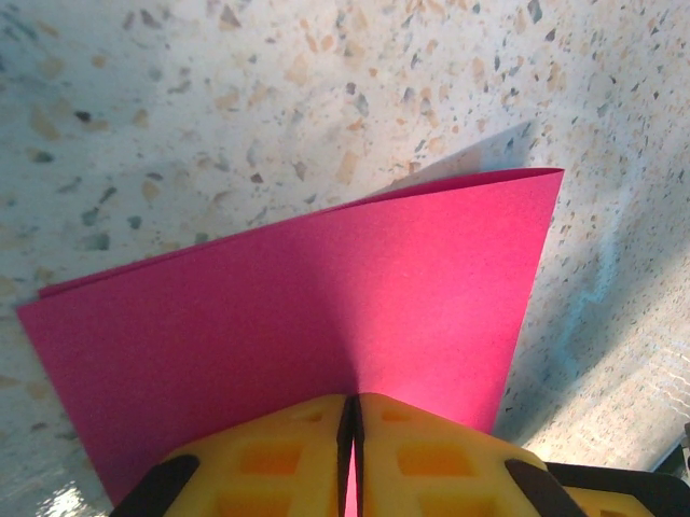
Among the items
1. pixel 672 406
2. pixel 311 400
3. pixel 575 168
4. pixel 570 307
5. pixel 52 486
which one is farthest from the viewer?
pixel 672 406

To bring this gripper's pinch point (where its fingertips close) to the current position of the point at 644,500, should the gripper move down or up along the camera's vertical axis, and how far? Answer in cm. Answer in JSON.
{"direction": "down", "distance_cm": 3.0}

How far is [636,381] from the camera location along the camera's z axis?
0.742 feet

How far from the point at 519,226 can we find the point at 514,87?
0.033m

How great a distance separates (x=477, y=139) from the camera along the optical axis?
0.084 metres

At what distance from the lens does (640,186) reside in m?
0.135

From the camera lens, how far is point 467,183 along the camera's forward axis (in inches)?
3.34

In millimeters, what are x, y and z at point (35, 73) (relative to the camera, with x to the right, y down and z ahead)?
(-32, -19, 43)

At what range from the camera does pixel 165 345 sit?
0.064 metres

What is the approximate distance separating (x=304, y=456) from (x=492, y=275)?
64 mm

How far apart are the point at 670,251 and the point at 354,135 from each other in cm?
17.4

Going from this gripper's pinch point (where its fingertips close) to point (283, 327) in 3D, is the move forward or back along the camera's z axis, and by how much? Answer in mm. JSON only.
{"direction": "back", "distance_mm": 18}

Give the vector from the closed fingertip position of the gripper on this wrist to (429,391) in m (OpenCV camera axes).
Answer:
(0.020, 0.000, 0.015)

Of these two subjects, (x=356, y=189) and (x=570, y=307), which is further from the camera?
(x=570, y=307)

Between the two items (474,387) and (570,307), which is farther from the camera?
(570,307)

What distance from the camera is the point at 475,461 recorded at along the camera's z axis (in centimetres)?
6.1

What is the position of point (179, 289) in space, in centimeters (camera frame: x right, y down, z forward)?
(-2.4, 0.5, 6.1)

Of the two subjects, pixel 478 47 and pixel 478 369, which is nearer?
pixel 478 47

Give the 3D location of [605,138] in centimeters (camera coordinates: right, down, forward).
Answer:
(7.0, -3.2, 11.1)

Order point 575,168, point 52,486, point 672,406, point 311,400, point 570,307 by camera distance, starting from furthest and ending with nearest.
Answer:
point 672,406 > point 570,307 > point 575,168 > point 311,400 > point 52,486

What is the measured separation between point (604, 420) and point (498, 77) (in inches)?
8.38

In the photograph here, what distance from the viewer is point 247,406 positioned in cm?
7.8

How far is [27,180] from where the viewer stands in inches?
1.81

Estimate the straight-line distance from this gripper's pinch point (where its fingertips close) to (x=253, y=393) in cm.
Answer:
2.6

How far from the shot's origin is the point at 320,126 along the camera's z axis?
0.063 metres

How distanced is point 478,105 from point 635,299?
0.142m
